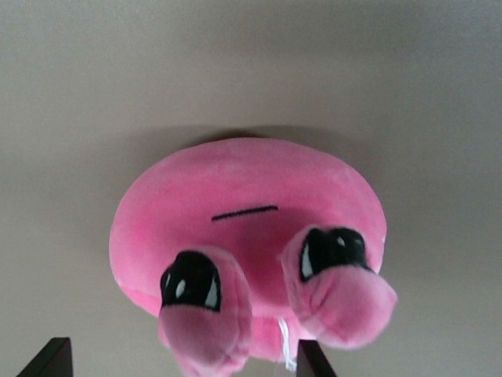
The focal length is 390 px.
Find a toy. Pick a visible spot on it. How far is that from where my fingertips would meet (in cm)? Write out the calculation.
Where the fingertips would meet: at (184, 362), depth ≈ 16.4 cm
Toy: at (248, 239), depth ≈ 19.3 cm
Ahead = object depth - fingertip depth = 19.3 - 16.4 = 2.9 cm
Right of the fingertips ≈ 3.0 cm
Down from the fingertips ≈ -5.1 cm
Distance = √(ahead² + right² + down²) = √(2.9² + 3.0² + (-5.1)²) = 6.6 cm
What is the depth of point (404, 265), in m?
0.353
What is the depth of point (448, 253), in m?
0.346
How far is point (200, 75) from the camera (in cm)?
27.7
